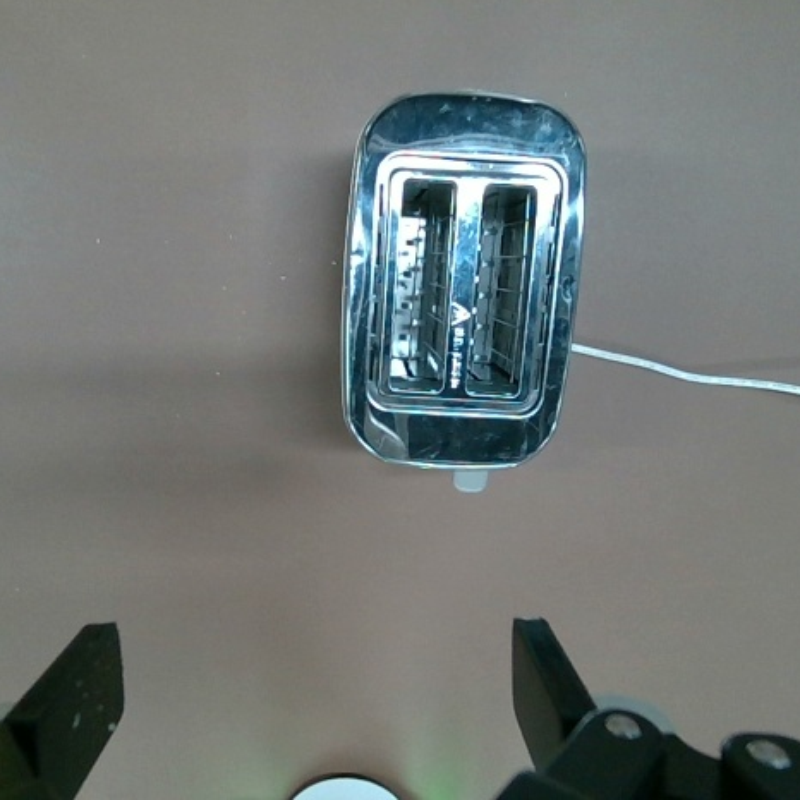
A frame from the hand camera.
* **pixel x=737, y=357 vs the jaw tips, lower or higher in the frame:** higher
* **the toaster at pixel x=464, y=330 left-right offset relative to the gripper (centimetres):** 8 to the right
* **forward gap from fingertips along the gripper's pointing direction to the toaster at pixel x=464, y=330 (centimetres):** 29
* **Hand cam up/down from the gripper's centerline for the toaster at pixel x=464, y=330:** up
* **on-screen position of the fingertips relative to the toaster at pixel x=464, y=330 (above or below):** below
